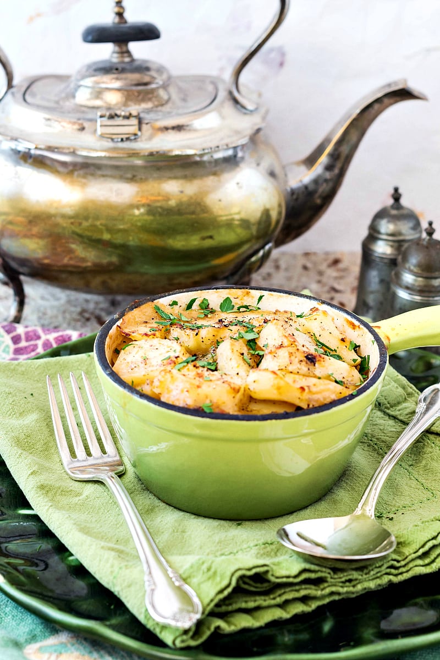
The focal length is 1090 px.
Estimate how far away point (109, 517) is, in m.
0.458
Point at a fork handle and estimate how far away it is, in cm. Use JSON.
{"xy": [155, 567], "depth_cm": 41.3}
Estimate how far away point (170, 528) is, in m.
0.450
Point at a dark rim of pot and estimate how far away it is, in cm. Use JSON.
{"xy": [223, 415], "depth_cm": 42.5}
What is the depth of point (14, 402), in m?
0.529
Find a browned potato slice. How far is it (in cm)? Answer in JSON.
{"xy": [293, 387], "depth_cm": 43.4}
